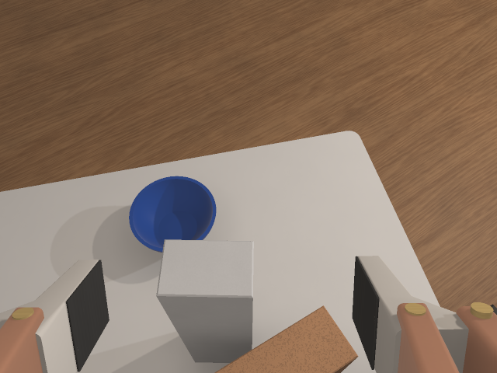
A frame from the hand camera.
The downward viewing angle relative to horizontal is 57°.
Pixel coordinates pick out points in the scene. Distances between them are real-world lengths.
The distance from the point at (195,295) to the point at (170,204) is 0.226 m.
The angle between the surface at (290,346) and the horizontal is 0°.
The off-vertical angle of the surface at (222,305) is 0°.
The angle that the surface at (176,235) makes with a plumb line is 90°.
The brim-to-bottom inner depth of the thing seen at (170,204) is 0.032 m.
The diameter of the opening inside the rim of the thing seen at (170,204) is 0.075 m.
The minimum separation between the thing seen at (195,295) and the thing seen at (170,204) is 0.057 m.
